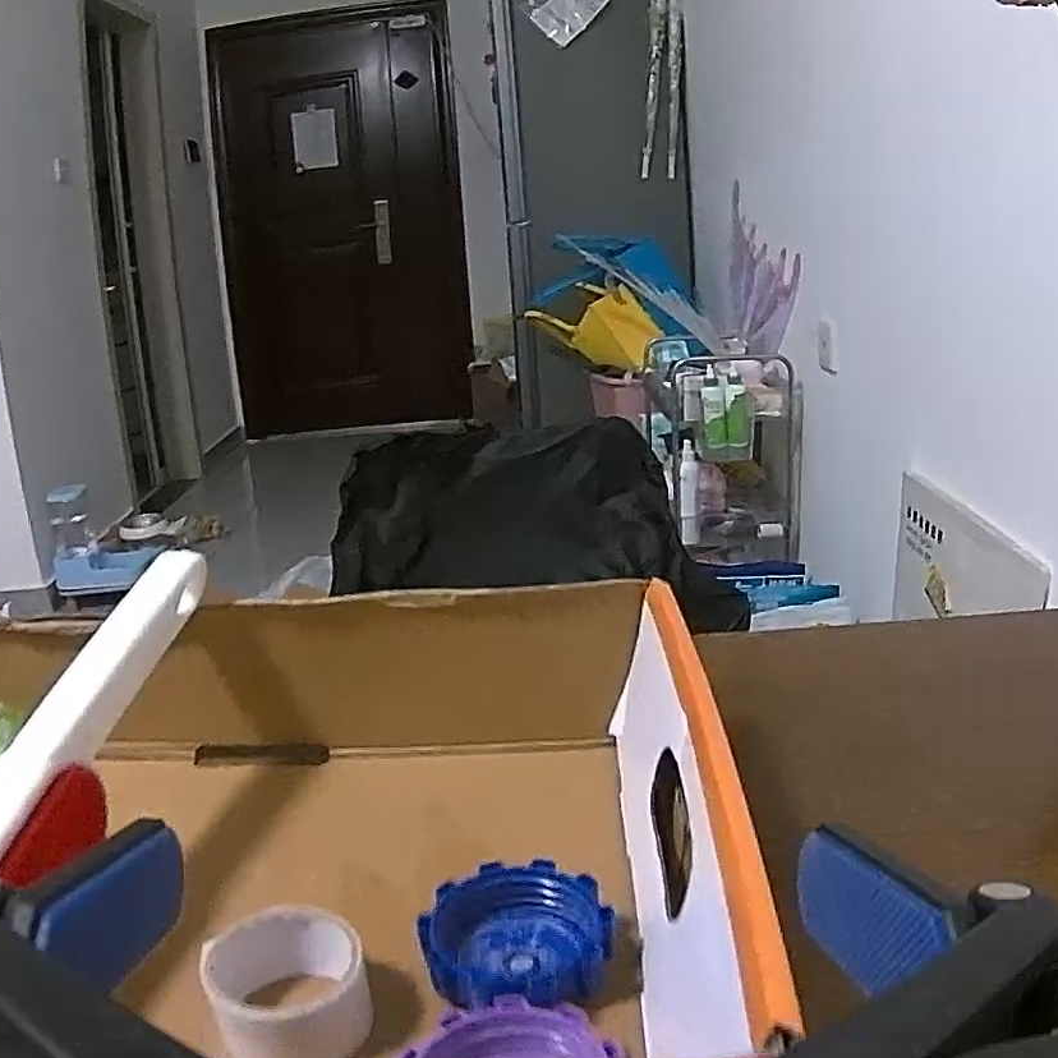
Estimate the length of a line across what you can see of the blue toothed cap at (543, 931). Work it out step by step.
Actual size ≈ 5.2 cm
Edge pixels: (419, 936), (612, 929)
Size in the image = √((612 − 419)² + (936 − 929)²) = 193 px
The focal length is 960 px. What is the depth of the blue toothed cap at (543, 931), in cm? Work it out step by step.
Distance = focal length × actual size ÷ size in the image = 960 × 5.2 ÷ 193 = 25.9 cm
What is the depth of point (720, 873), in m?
0.203
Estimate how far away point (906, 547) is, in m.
1.281
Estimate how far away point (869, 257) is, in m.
1.343
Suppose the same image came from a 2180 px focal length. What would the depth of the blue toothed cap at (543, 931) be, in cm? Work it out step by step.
Distance = focal length × actual size ÷ size in the image = 2180 × 5.2 ÷ 193 = 58.7 cm
